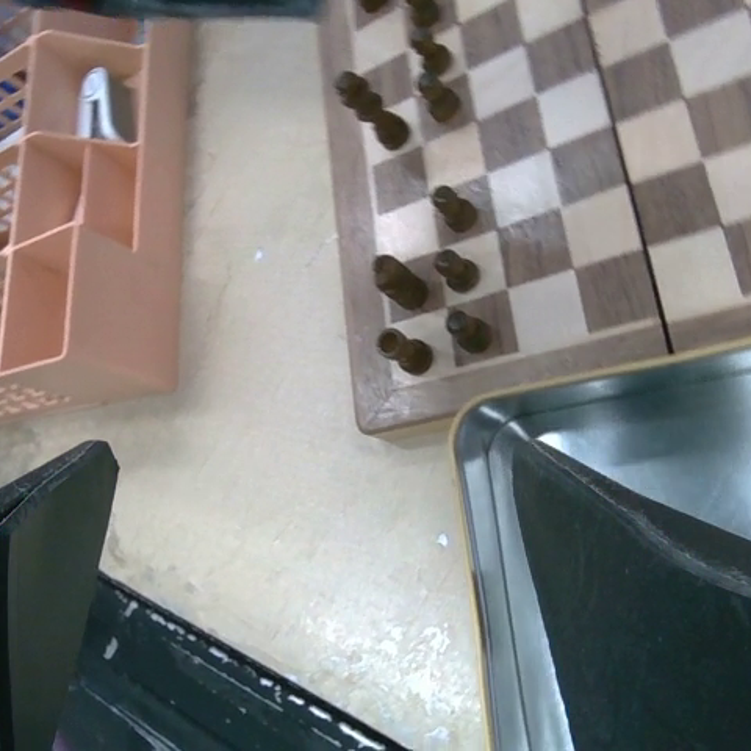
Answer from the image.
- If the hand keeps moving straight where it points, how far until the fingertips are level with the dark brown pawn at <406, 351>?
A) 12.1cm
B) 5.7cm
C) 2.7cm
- A) 12.1cm
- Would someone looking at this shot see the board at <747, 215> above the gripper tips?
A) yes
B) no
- A) yes
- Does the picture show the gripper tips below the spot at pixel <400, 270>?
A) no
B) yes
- B) yes
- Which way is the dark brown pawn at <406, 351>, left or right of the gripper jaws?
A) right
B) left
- A) right
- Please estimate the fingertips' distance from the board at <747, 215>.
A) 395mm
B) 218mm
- B) 218mm
